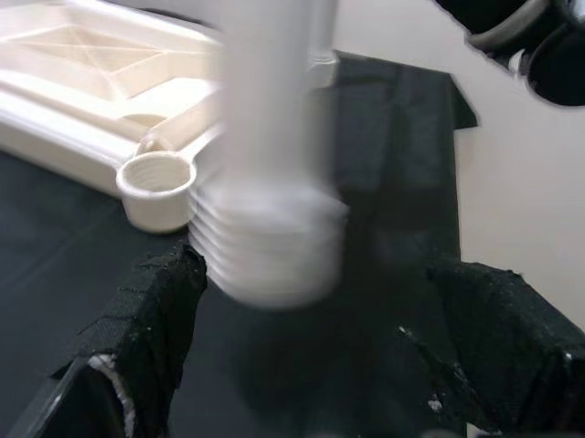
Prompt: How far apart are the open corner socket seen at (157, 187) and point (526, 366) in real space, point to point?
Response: 0.26 m

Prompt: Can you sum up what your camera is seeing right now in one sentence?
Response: A blurry white part with a ridged lower end is held upright above a dark surface, with a white frame-like piece behind it and dark gripper fingers at the lower sides.

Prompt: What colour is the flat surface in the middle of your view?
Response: Black or very dark

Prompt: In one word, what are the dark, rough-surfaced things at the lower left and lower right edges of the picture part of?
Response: Gripper

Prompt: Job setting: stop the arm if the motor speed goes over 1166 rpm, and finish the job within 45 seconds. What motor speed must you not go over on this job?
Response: I must not go over 1166 rpm.

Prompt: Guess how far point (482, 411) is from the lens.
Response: 0.08 m

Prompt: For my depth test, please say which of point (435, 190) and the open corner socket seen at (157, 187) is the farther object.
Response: point (435, 190)

